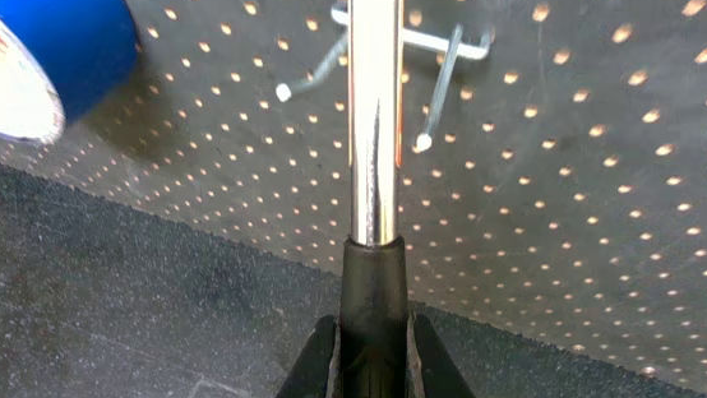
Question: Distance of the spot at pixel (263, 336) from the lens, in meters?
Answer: 0.312 meters

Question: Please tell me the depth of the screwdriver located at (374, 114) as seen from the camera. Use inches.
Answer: 3.1 inches

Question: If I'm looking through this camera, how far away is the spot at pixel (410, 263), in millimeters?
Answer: 283 millimeters

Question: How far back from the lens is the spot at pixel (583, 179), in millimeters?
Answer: 174 millimeters

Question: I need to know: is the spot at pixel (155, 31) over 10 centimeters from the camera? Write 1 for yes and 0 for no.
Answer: 1

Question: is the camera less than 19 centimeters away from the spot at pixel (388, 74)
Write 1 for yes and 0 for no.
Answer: 1

